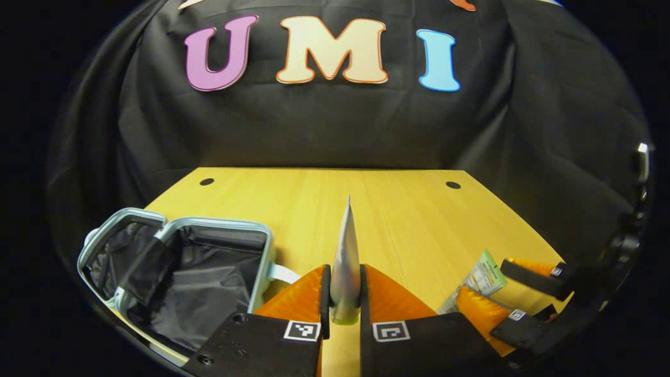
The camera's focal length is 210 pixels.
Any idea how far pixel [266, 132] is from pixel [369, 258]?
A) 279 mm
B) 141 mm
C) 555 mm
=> C
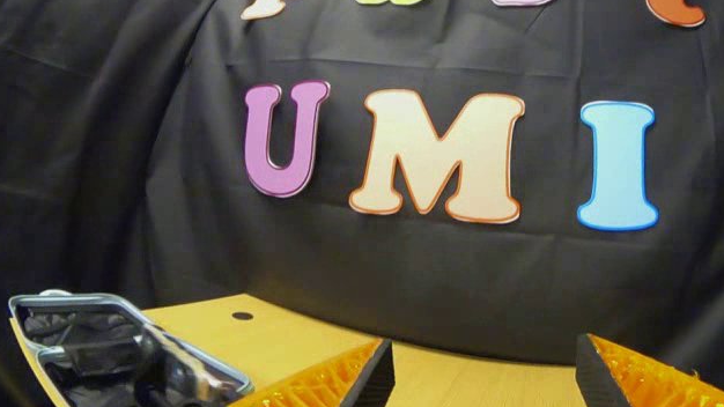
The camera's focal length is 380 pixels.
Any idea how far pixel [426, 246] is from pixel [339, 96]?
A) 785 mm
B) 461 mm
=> B
